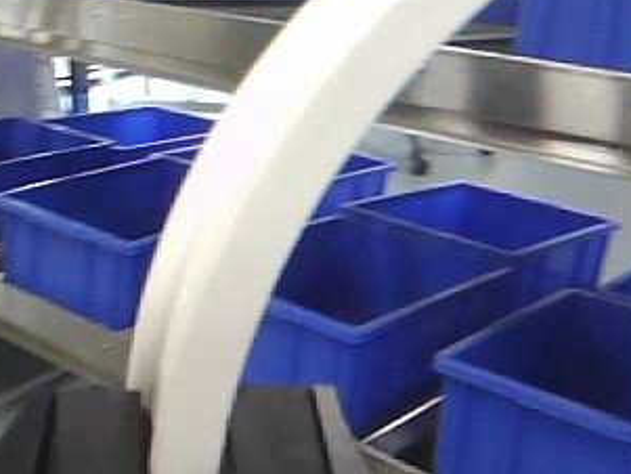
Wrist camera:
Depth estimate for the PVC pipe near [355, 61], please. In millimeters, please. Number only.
91
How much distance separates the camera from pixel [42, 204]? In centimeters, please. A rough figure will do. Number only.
195
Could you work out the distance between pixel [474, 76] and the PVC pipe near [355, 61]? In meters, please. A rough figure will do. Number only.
0.97
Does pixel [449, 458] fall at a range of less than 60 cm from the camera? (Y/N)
N
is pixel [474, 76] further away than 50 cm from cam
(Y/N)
Y
